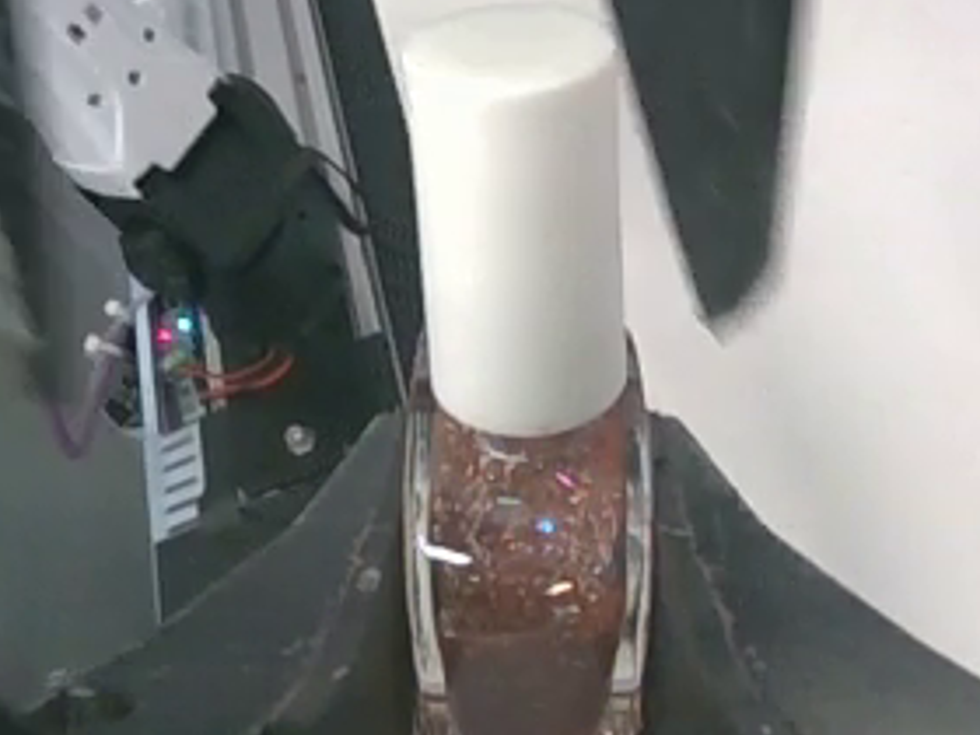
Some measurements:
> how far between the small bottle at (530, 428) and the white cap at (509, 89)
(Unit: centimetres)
That's roughly 3 centimetres.
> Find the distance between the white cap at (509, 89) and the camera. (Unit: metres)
The camera is 0.09 metres from the white cap at (509, 89).
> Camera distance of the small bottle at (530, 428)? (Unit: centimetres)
Roughly 10 centimetres.
